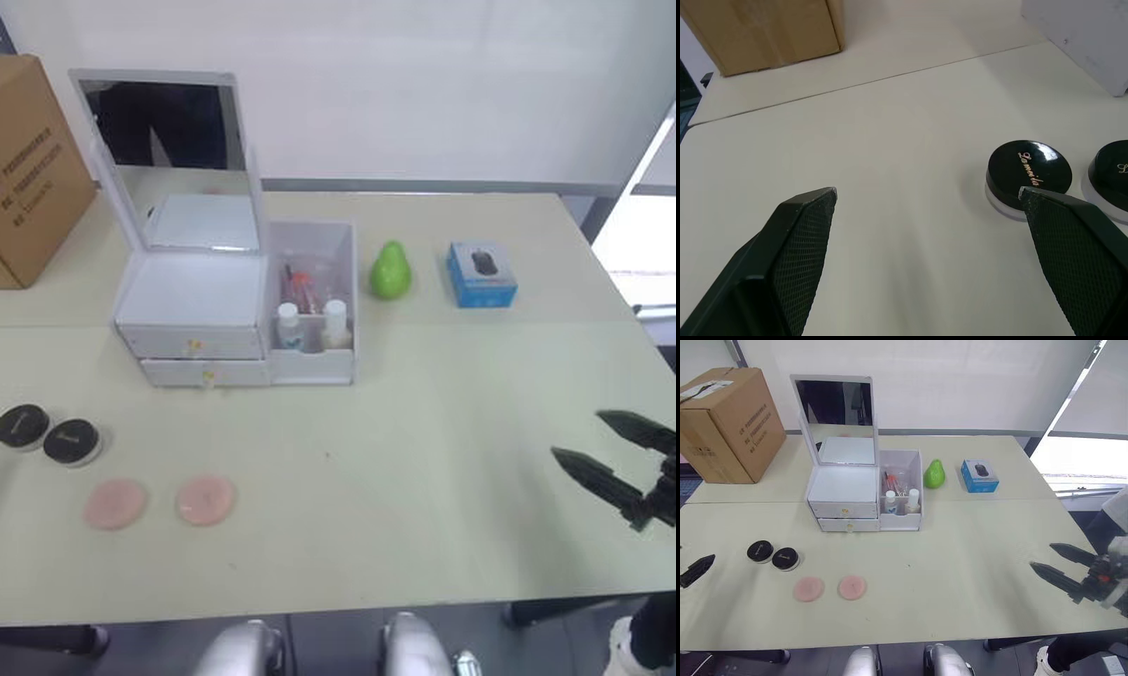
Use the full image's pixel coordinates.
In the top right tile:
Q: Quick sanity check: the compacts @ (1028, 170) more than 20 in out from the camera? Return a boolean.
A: false
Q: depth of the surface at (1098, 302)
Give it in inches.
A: That's 2.4 in.
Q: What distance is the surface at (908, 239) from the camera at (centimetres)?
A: Depth: 19.3 cm.
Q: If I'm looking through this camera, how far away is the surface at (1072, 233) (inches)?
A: It's 2.8 in away.
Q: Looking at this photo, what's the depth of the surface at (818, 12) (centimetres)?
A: 31.2 cm from the camera.
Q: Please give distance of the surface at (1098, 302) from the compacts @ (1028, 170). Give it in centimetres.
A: Best guess: 12.6 cm.
